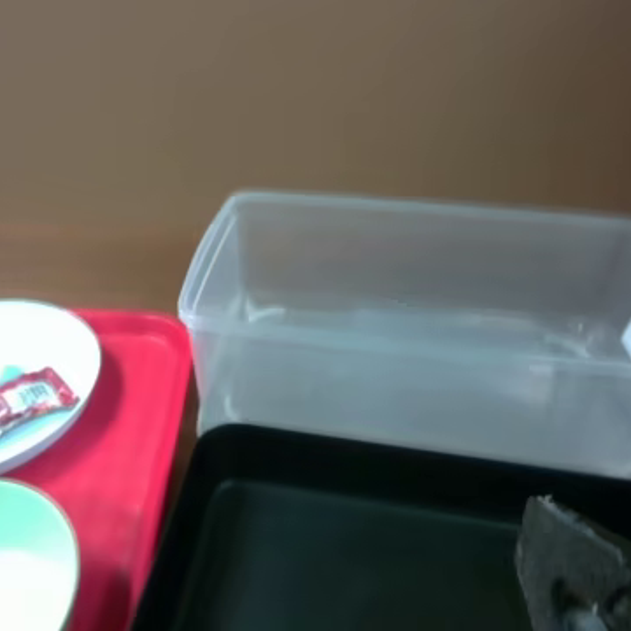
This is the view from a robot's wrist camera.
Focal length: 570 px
(1) how far forward along the gripper's pointing direction is the black tray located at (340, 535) relative to the finger tips
Measure in centimetres.
Solution: 16.3 centimetres
(2) right of the claw: the black tray? Return a boolean.
Solution: True
(3) Teleop question: on the wrist feed, do I drive up or down to aim at the black tray?
Solution: Down
